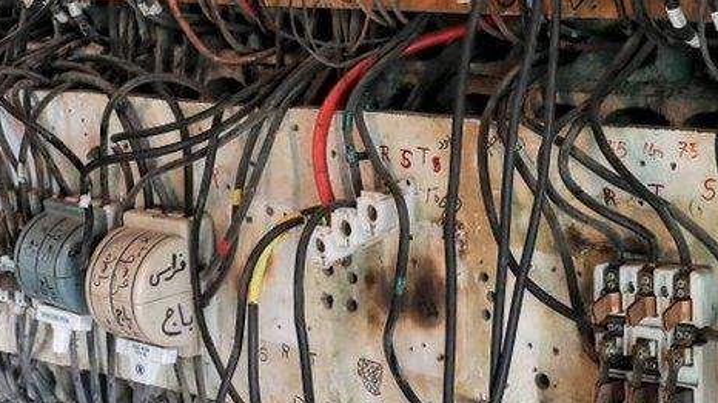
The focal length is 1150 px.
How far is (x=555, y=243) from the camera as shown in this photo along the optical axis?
112 cm

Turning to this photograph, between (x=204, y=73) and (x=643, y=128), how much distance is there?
565mm

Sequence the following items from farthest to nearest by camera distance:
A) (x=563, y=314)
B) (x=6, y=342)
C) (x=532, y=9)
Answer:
(x=6, y=342) > (x=563, y=314) > (x=532, y=9)

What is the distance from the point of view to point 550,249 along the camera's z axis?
1133 mm

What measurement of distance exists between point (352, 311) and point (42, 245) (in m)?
0.40

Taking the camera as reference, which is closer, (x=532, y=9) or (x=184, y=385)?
(x=532, y=9)

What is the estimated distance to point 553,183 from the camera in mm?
1117

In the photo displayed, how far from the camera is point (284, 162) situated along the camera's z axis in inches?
50.3

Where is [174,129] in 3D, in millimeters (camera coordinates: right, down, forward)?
(-209, -81, 1301)

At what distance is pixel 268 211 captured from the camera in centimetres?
131

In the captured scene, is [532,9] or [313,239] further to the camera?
[313,239]

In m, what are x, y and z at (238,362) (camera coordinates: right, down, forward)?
(-0.14, 0.18, 1.34)

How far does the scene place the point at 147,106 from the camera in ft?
4.50

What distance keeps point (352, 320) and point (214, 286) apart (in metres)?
0.16

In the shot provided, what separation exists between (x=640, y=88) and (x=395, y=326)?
35 centimetres

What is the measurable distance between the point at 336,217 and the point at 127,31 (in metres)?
0.46

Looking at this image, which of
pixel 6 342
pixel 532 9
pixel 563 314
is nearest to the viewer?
pixel 532 9

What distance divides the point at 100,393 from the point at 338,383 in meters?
0.47

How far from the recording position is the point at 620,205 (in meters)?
1.09

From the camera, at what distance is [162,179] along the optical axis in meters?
1.39

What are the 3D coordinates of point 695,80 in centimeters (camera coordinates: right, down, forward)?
(33, -12, 115)

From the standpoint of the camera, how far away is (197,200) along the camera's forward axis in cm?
131

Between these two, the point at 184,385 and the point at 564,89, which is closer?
the point at 564,89
